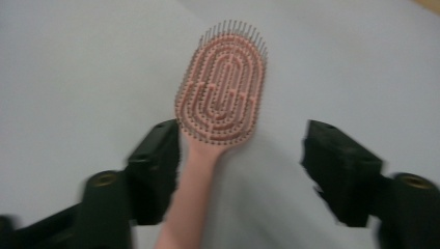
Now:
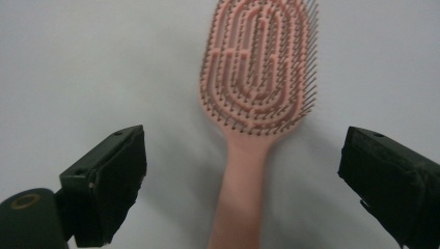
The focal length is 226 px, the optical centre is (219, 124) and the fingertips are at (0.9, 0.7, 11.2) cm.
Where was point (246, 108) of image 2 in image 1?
[207, 124]
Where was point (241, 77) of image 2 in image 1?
[207, 103]
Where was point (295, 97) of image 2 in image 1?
[244, 119]
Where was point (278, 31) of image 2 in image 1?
[239, 73]
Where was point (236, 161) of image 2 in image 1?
[193, 161]
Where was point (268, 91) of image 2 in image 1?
[225, 114]
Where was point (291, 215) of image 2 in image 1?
[235, 211]
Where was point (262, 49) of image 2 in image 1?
[225, 84]
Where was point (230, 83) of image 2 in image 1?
[198, 106]
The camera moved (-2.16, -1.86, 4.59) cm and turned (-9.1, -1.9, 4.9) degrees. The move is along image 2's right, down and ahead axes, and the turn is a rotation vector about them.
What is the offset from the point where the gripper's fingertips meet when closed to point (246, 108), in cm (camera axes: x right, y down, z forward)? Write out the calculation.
Same point in image 1: (207, 124)
Lens distortion: small
Without the rotation = (207, 124) rotated by (9.1, 1.9, -4.9) degrees = (213, 89)
Shift in x = 213 - 246 = -33 px
Pixels from centre = 213 - 219 = -6 px
Depth = (focal length · move right - pixels from centre · move ahead) / shift = (226 · (-2.16) - (-6) · 4.59) / (-33) = (-488.16 - (-27.54)) / (-33) = -460.62 / (-33) = 14.0 cm
Right of the camera = (x - centre x) · depth / focal length = (246 - 219) · 14.0 / 226 = 1.7 cm
Down from the camera = (y - centre y) · depth / focal length = (108 - 124) · 14.0 / 226 = -1.0 cm
From the fingertips = (right, down, depth) - fingertips = (1.7, -1.0, 14.0) - (0.9, 0.7, 11.2) = (0.8, -1.7, 2.8) cm
If I closed now, would that point be between the fingertips? no
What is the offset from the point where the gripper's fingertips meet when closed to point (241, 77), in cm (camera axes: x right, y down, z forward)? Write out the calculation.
Same point in image 1: (207, 103)
Lens distortion: small
Without the rotation = (207, 103) rotated by (9.1, 1.9, -4.9) degrees = (211, 67)
Shift in x = 211 - 241 = -30 px
Pixels from centre = 211 - 219 = -8 px
Depth = (focal length · move right - pixels from centre · move ahead) / shift = (226 · (-2.16) - (-8) · 4.59) / (-30) = (-488.16 - (-36.72)) / (-30) = -451.44 / (-30) = 15.0 cm
Right of the camera = (x - centre x) · depth / focal length = (241 - 219) · 15.0 / 226 = 1.5 cm
Down from the camera = (y - centre y) · depth / focal length = (77 - 124) · 15.0 / 226 = -3.1 cm
From the fingertips = (right, down, depth) - fingertips = (1.5, -3.1, 15.0) - (0.9, 0.7, 11.2) = (0.6, -3.8, 3.8) cm
If I closed now, would that point be between the fingertips? no
